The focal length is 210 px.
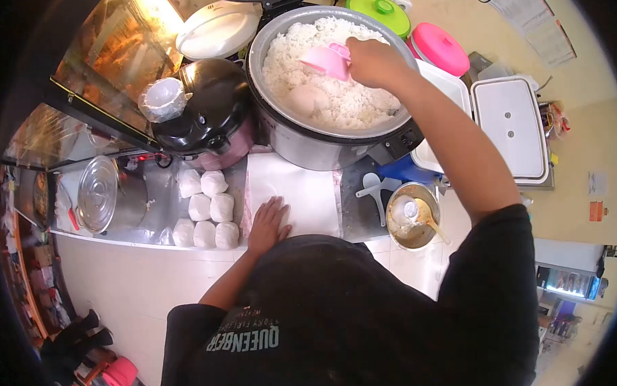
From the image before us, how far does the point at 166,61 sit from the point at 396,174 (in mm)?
801

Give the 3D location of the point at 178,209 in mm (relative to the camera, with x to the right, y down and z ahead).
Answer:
(-402, 50, 560)

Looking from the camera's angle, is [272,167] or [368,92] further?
[272,167]

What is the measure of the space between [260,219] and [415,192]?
50.8 cm

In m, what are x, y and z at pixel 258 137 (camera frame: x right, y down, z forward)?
(-0.147, -0.160, 0.586)

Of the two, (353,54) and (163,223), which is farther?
(163,223)

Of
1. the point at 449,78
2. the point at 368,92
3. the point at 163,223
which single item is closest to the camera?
the point at 368,92

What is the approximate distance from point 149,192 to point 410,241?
0.884 meters

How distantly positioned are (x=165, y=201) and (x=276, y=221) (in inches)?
14.97

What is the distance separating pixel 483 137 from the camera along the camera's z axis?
7.29 inches

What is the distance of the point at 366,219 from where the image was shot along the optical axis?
0.644 meters

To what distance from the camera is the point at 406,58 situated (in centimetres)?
37.4

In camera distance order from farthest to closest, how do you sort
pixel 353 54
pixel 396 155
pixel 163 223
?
1. pixel 163 223
2. pixel 396 155
3. pixel 353 54

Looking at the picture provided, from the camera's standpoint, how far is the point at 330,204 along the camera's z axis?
0.620m

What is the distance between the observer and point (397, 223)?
25.61 inches

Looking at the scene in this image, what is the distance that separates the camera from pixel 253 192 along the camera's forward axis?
60.4 centimetres

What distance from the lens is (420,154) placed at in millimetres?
418

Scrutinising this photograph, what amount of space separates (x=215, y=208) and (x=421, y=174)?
0.623 m

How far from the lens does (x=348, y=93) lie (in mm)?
398

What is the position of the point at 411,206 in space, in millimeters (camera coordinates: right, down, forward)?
(322, 44, 605)

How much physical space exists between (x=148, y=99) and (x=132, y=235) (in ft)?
1.588

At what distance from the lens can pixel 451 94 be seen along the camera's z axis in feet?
1.525

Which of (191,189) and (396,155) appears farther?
(191,189)
